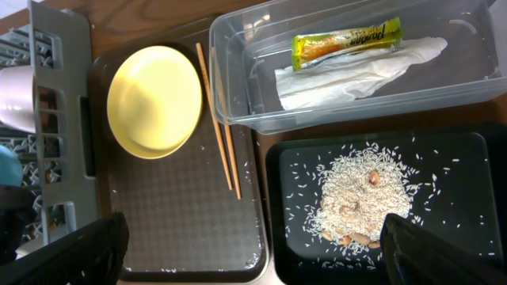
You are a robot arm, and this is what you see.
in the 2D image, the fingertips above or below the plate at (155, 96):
Below
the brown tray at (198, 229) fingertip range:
33.9 cm
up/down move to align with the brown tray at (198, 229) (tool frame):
Down 22.5 cm
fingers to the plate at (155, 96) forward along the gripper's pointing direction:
35.7 cm
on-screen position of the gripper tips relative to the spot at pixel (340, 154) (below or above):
Below
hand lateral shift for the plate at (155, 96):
Left 16.6 cm
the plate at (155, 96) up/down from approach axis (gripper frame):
Down 4.0 cm
